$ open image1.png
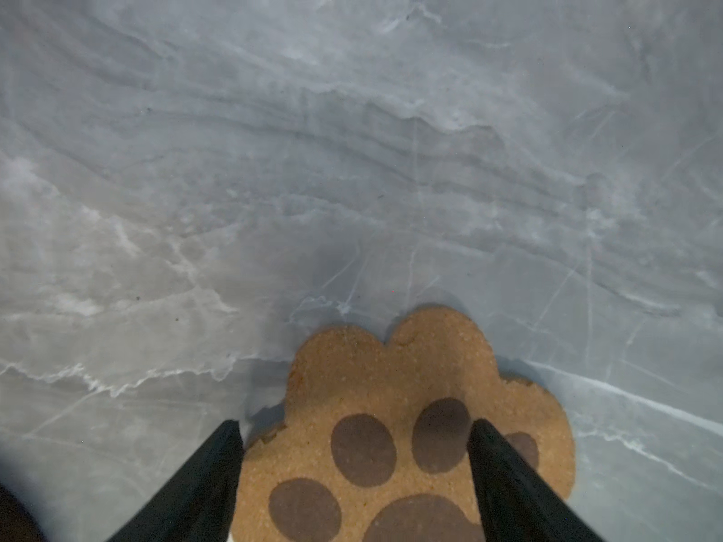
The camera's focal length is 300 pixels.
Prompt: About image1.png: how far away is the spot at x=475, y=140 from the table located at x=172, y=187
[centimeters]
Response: 10.8 cm

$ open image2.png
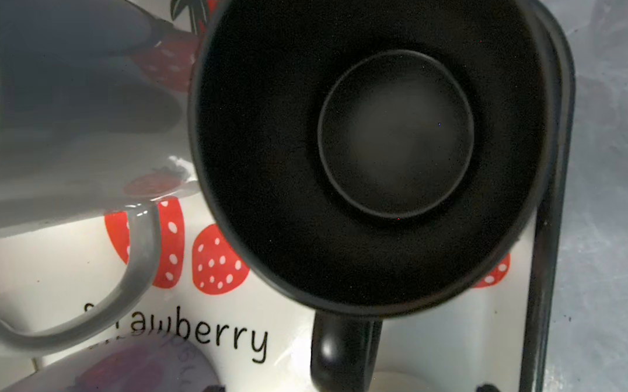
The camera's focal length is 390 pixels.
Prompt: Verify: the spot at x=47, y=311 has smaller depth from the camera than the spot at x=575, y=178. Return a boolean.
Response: false

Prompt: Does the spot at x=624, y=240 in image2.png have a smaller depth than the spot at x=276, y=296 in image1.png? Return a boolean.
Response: false

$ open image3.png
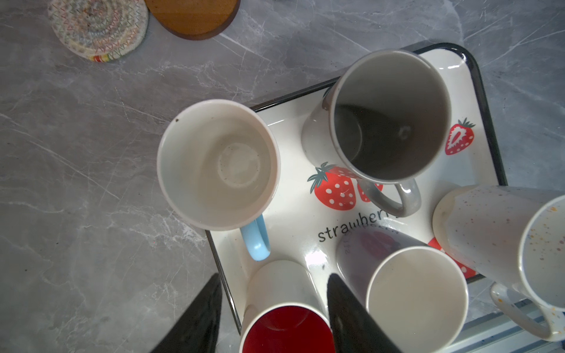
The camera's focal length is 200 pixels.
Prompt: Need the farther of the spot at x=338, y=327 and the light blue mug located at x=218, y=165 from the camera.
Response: the light blue mug located at x=218, y=165

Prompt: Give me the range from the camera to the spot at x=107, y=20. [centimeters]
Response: 22.3 cm

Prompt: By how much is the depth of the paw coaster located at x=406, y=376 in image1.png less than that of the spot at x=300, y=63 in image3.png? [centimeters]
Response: 13.4 cm

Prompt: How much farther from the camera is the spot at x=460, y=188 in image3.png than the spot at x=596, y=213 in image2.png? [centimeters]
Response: 8.6 cm

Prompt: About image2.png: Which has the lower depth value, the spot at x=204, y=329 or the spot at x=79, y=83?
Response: the spot at x=79, y=83

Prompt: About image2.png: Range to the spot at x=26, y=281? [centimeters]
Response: 24.4 cm

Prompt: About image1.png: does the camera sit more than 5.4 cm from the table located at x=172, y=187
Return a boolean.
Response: true

